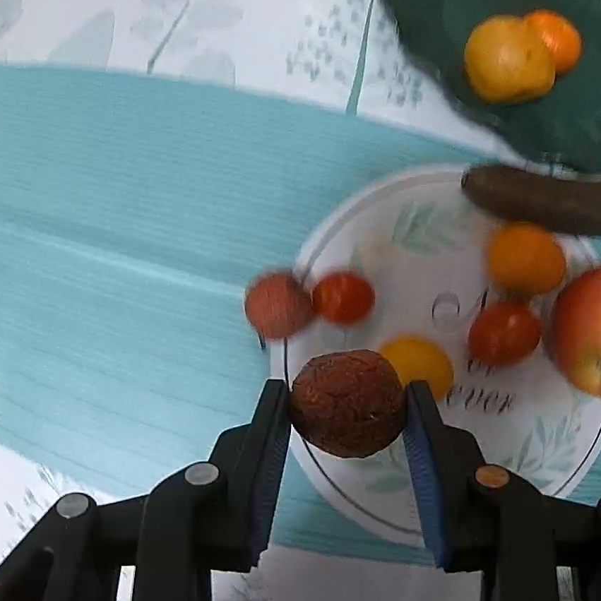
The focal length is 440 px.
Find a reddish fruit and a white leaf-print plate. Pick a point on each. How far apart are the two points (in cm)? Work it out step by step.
Reddish fruit: pixel (277, 304), depth ≈ 17.8 cm
White leaf-print plate: pixel (532, 432), depth ≈ 20.7 cm
Difference across the image ≈ 14.7 cm
Depth difference = 20.7 - 17.8 = 2.9 cm
Distance = √(difference across the image² + depth difference²) = √(14.7² + 2.9²) = 15.0 cm
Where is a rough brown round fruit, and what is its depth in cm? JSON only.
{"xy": [346, 414], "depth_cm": 11.0}
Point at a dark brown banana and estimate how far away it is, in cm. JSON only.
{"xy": [558, 202], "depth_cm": 20.3}
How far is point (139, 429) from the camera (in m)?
0.185
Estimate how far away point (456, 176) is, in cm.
23.1
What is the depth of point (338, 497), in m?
0.190
